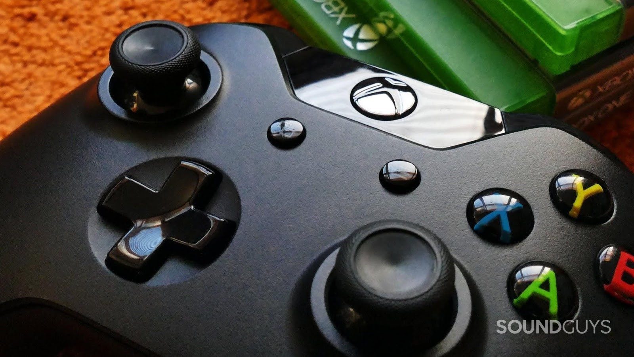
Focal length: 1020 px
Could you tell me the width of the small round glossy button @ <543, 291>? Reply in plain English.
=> A gripper closing on the small round glossy button @ <543, 291> needs an opening of about 0.012 m.
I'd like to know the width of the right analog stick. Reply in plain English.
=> The span of the right analog stick from edge to edge is 0.018 m.
